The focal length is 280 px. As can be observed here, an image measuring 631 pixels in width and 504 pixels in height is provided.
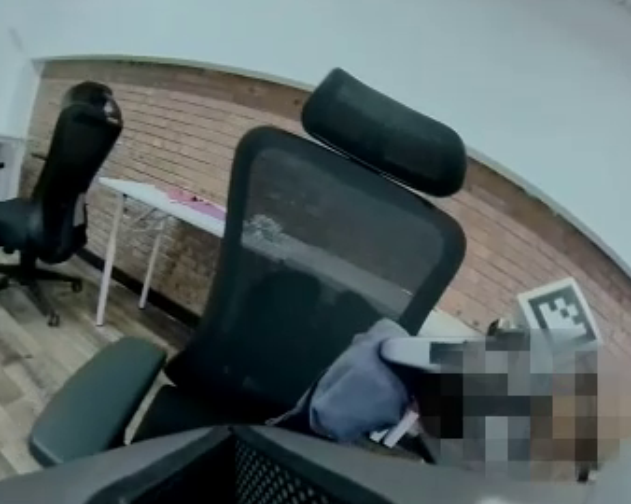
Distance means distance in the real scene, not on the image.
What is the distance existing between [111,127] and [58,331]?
955 mm

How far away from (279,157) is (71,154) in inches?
34.30

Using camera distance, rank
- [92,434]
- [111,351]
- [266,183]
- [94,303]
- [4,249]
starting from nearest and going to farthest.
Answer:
1. [92,434]
2. [111,351]
3. [266,183]
4. [4,249]
5. [94,303]

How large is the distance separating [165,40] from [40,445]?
5.937 feet

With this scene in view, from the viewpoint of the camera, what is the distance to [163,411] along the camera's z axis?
416mm

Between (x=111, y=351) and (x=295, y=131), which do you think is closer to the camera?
(x=111, y=351)

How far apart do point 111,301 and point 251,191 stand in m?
1.356

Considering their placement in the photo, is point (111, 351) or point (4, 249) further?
point (4, 249)

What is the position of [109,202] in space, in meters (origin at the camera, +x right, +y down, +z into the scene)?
(-1.286, -0.367, 1.477)

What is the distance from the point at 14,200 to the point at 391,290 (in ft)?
5.577

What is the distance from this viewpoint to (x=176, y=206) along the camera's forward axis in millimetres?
907

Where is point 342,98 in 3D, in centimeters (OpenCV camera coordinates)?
(6.1, -28.2, 51.4)

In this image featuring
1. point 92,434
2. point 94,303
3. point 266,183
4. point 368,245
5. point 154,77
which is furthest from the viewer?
point 154,77

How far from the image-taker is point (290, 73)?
3.904 ft

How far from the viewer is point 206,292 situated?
57.01 inches

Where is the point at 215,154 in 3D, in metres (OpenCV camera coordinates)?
(-0.490, -0.525, 1.377)

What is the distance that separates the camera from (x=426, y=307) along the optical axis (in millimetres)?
599

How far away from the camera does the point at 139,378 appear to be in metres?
0.266

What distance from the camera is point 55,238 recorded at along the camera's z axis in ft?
2.697

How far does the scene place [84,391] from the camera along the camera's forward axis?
19.9cm

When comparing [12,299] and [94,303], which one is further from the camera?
[94,303]

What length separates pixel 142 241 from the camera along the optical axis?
147.0 cm

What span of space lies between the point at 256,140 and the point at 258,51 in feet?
3.363
